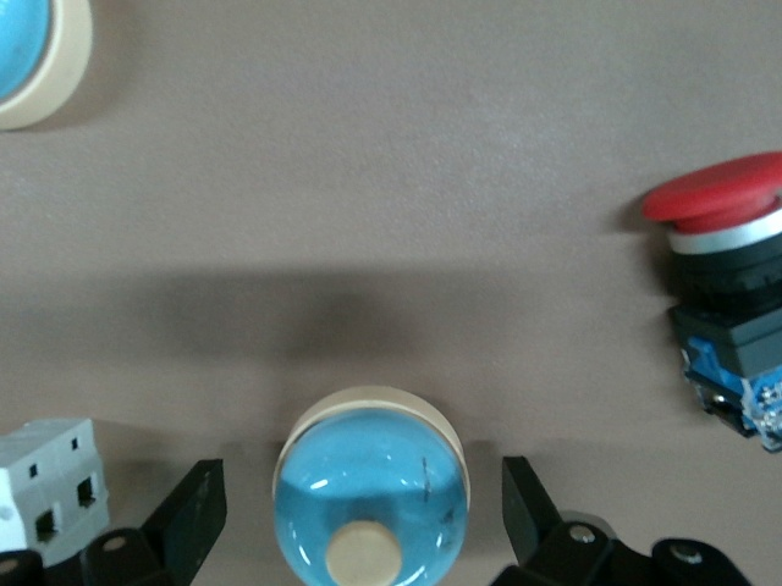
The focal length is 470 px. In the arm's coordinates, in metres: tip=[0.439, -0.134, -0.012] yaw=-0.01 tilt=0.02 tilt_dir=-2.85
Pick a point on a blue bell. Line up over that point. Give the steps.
Blue bell: pixel (369, 495)
Spot straight below the gripper: (362, 466)
Offset right in the picture ≈ 0.004 m
Offset up in the picture ≈ 0.010 m (measured in the arm's xy plane; from this camera angle, the point appears below the landing spot)
Picture right, in the arm's axes = (cos(yaw), sin(yaw)) = (cos(-0.01), sin(-0.01)) = (1.000, -0.010)
Picture up, in the arm's axes = (-sin(yaw), cos(yaw)) = (0.010, 1.000)
Move = offset right × picture right + offset up × picture up = 0.004 × (1.000, -0.010) + 0.010 × (0.010, 1.000) = (0.004, 0.010) m
Target = tip + move = (0.439, -0.134) + (0.004, 0.010) = (0.443, -0.124) m
Length of the move = √(0.004² + 0.010²) = 0.011 m
Lined up before the move (within 0.02 m)? 0.011 < 0.02, so yes
